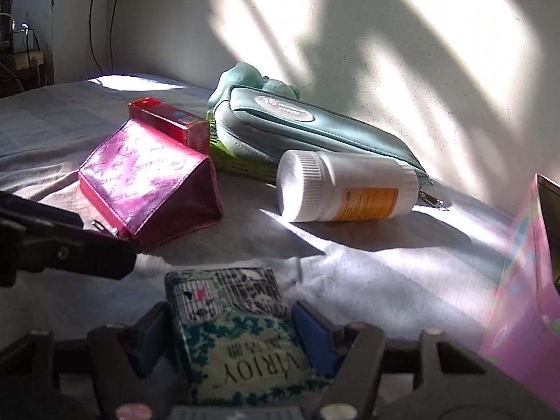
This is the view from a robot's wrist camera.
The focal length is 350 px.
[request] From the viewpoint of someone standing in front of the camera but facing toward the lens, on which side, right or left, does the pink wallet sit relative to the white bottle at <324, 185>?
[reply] right
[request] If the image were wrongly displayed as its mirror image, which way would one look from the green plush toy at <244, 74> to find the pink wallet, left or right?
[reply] right
